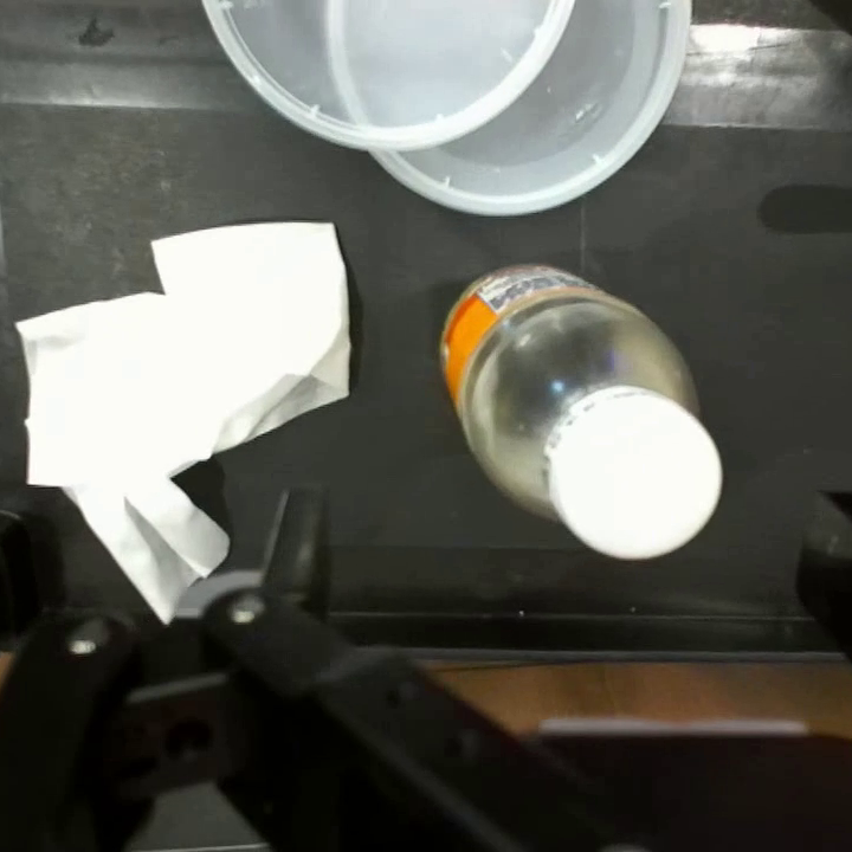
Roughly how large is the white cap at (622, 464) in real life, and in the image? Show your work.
True size ≈ 3.5 cm
Edge pixels: (566, 418), (700, 529)
Apparent size = √((700 − 566)² + (529 − 418)²) = 174 px
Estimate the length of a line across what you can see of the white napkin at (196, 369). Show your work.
True size ≈ 13.7 cm
Edge pixels: (68, 495), (334, 234)
Apparent size = √((334 − 68)² + (495 − 234)²) = 373 px
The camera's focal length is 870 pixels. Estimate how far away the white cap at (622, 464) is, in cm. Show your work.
Distance from the camera = focal length × true size / apparent size = 870 × 3.5 / 174 = 17.5 cm
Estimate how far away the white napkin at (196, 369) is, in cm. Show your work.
Distance from the camera = focal length × true size / apparent size = 870 × 13.7 / 373 = 32.0 cm
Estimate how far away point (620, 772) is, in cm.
8.9
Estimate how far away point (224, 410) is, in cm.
30.6
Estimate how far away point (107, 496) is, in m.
0.318
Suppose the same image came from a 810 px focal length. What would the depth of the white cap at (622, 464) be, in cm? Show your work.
Distance from the camera = focal length × true size / apparent size = 810 × 3.5 / 174 = 16.3 cm
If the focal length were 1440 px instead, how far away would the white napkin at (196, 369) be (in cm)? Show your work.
Distance from the camera = focal length × true size / apparent size = 1440 × 13.7 / 373 = 52.9 cm
